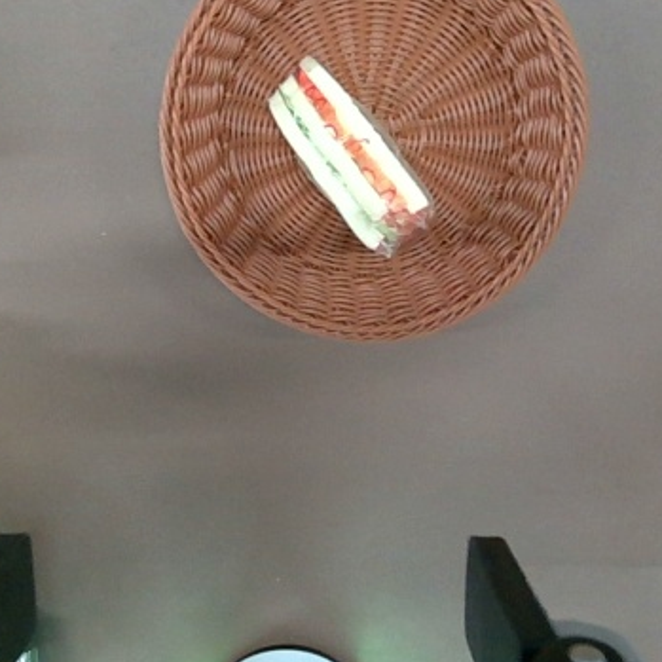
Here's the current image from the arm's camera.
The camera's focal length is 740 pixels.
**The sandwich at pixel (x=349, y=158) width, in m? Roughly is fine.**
Around 0.05 m, I'd say.

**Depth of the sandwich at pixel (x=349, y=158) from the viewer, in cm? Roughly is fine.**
Depth: 48 cm.

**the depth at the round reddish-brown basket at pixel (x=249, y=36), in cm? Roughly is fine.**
Close to 52 cm.

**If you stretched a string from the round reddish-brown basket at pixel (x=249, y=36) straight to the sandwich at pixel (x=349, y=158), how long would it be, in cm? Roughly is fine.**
Approximately 13 cm.

